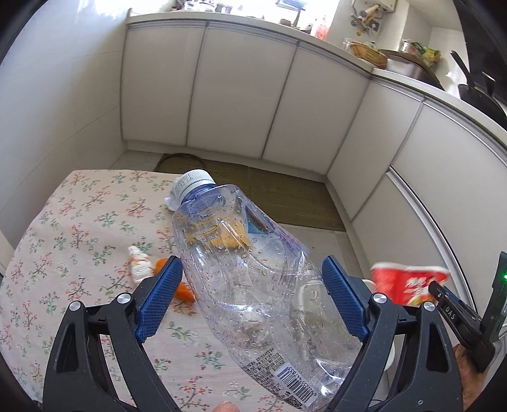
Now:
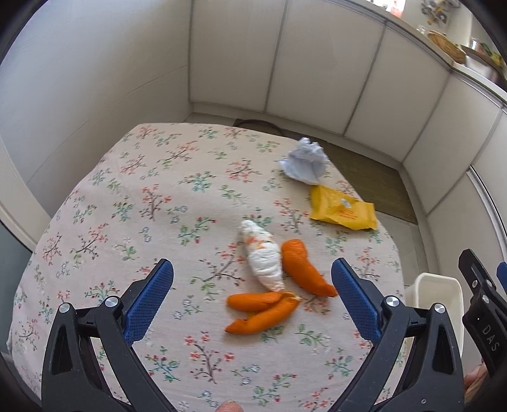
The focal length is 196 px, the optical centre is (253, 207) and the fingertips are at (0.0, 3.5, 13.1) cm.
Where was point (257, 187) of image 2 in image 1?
[146, 220]
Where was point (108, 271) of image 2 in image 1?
[52, 285]
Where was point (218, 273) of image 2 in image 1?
[116, 284]
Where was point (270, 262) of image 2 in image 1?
[142, 274]
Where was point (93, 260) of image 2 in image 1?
[44, 278]
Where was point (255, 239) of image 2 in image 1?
[134, 259]
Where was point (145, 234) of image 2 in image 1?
[73, 258]
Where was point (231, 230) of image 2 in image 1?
[125, 254]
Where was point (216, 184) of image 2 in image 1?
[117, 220]
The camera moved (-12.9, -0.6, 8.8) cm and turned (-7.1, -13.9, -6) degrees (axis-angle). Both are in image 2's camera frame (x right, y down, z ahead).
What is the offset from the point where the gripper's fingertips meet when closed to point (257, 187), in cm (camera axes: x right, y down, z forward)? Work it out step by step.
Match in image 1: (146, 220)
Lens distortion: too large to triangulate
Depth ≈ 30.0 cm
Right of the camera = (x - centre x) × depth / focal length = (257 - 253) × 30.0 / 196 = 0.6 cm
Down from the camera = (y - centre y) × depth / focal length = (187 - 207) × 30.0 / 196 = -3.1 cm
Offset = (right, down, depth) - fingertips = (0.6, -3.1, 30.0) - (0.0, 3.5, 13.1) = (0.6, -6.6, 16.9) cm
Is that point where the fingertips would close? no
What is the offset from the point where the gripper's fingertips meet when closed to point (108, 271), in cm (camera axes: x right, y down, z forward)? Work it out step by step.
Match in image 1: (52, 285)
Lens distortion: too large to triangulate
Depth ≈ 19.0 cm
Right of the camera ≈ -18.5 cm
Down from the camera ≈ 8.1 cm
Offset = (right, down, depth) - fingertips = (-18.5, 8.1, 19.0) - (0.0, 3.5, 13.1) = (-18.5, 4.6, 5.9) cm
Is that point where the fingertips would close? no
